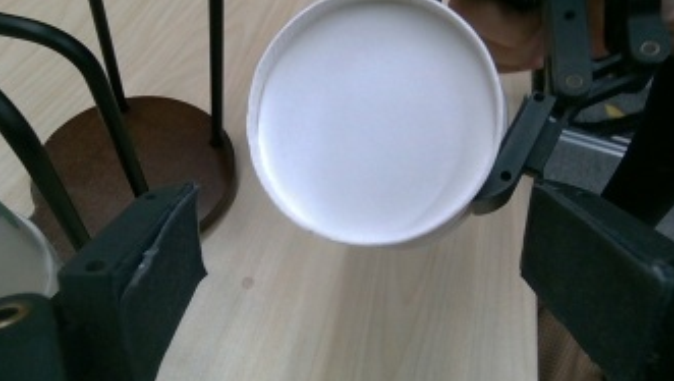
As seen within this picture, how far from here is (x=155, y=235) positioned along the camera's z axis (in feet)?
0.251

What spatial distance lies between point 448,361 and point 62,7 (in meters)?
0.364

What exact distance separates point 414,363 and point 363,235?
0.338 feet

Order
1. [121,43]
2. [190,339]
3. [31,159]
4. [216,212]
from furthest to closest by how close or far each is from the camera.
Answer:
1. [121,43]
2. [216,212]
3. [190,339]
4. [31,159]

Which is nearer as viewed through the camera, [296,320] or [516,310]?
[296,320]

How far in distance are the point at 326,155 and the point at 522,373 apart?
0.505 feet

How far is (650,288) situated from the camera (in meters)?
0.063

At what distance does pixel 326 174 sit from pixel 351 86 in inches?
1.23

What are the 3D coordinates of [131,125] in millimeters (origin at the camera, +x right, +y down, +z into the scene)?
(-122, -39, 256)

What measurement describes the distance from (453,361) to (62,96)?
0.280m

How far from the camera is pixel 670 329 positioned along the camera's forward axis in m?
0.063

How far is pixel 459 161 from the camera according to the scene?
141 mm

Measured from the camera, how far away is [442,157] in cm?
14.3

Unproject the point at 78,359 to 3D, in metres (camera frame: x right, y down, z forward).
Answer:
(-0.037, 0.024, 0.062)

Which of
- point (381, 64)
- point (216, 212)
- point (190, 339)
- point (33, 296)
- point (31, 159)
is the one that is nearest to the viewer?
point (33, 296)

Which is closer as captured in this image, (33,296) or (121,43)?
(33,296)

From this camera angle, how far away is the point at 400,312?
0.229m

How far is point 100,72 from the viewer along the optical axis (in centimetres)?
13.7

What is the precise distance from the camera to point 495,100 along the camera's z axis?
13.7cm

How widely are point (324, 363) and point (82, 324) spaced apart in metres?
0.160

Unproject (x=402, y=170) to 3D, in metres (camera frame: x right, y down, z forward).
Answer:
(0.021, -0.007, 0.146)

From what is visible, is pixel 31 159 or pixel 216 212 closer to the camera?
pixel 31 159

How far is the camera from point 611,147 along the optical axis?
4.274 feet
